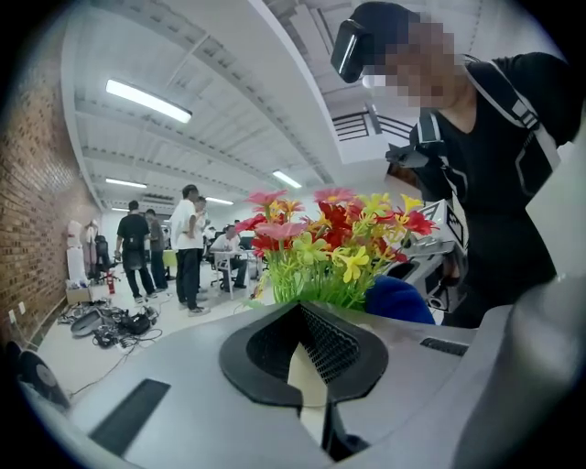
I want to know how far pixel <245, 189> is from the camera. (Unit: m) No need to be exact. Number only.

5.4

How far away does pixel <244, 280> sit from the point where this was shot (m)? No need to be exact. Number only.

3.2

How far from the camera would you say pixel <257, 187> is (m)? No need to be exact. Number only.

5.1

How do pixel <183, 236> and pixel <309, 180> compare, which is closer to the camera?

pixel <183, 236>

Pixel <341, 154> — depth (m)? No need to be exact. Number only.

2.9

